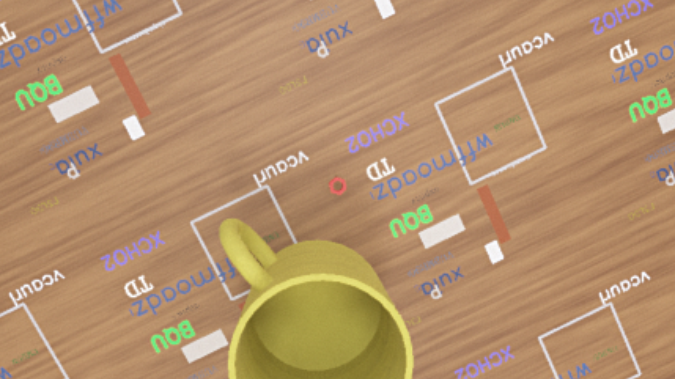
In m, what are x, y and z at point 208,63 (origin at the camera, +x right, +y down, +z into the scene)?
(-0.077, -0.075, 0.333)

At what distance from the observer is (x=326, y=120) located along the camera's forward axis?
339mm

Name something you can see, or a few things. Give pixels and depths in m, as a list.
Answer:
- nut (340,189): 0.342 m
- mug (315,343): 0.346 m

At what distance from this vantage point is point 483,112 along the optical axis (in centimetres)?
34.5

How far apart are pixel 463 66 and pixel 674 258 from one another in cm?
18.8

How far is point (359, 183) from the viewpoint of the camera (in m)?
0.344

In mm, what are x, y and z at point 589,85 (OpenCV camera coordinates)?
(157, -64, 348)

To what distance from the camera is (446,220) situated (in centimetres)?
34.9

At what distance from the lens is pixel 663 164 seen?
1.163 feet

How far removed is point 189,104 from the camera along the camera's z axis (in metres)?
0.334

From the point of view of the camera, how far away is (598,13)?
0.345m

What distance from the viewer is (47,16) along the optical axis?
12.80 inches
